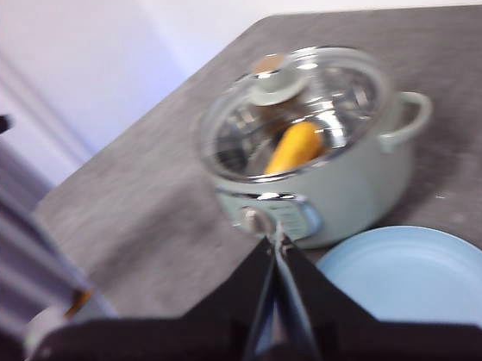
- If you covered the right half of this photo with your hand, would most of the lid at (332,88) still be visible?
A) yes
B) no
- B
- From the wrist camera's view, which side of the lid faces away from the gripper: left or right?
A) left
B) right
- B
